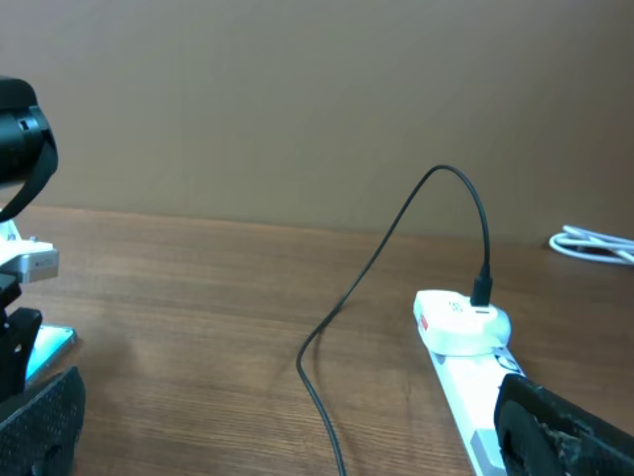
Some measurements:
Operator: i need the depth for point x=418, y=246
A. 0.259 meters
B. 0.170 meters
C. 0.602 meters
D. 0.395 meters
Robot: C.
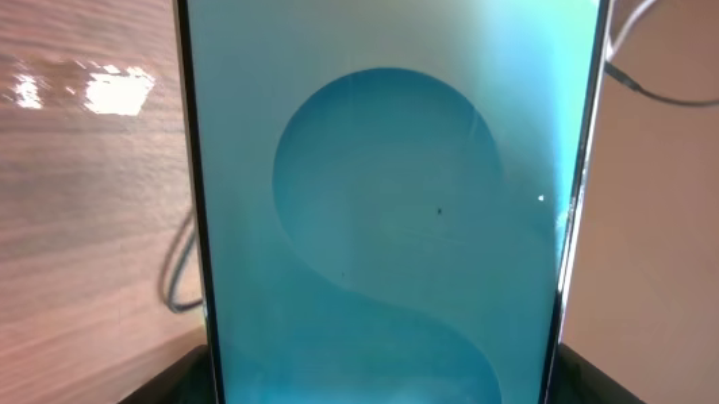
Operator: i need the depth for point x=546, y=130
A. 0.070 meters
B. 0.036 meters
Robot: A.
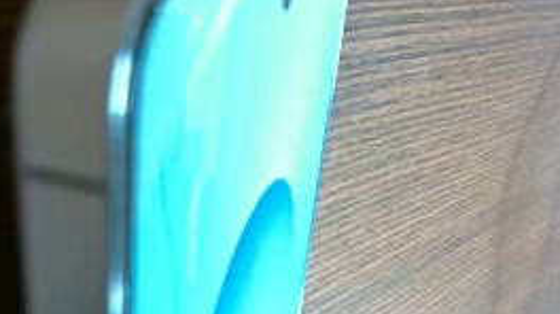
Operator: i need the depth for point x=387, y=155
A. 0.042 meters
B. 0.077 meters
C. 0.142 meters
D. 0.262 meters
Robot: C.
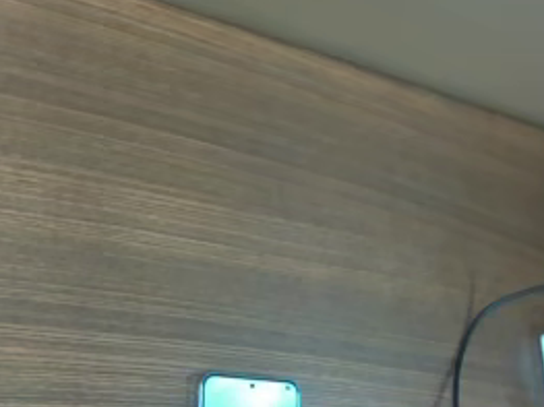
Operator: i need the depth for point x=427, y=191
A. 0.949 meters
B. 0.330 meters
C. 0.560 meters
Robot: C.
